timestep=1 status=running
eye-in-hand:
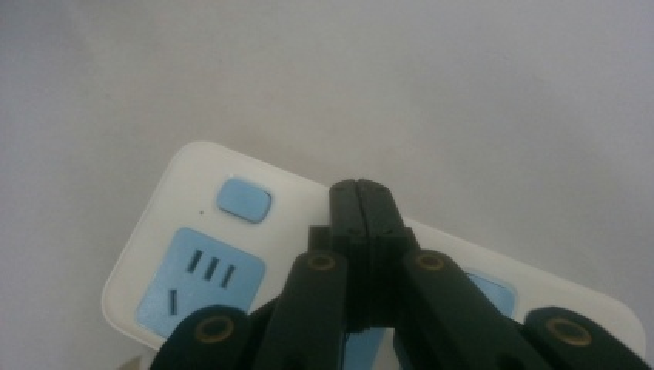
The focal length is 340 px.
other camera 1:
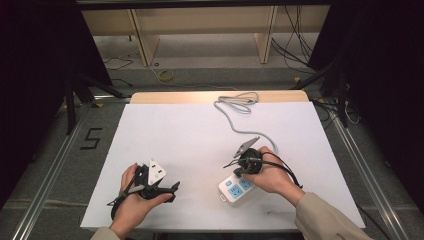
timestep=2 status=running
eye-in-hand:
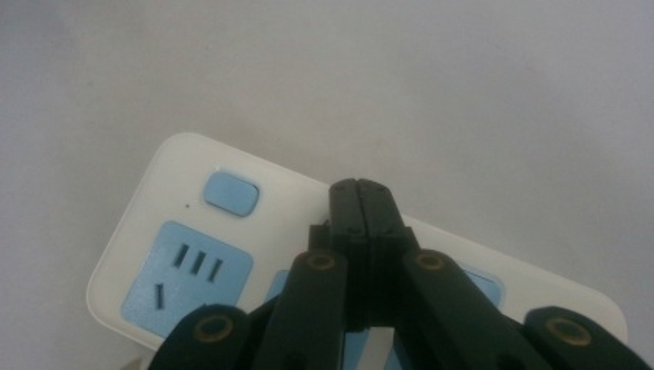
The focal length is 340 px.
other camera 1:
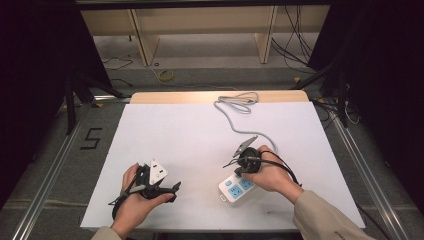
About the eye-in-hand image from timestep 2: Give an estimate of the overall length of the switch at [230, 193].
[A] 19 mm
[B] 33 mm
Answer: A
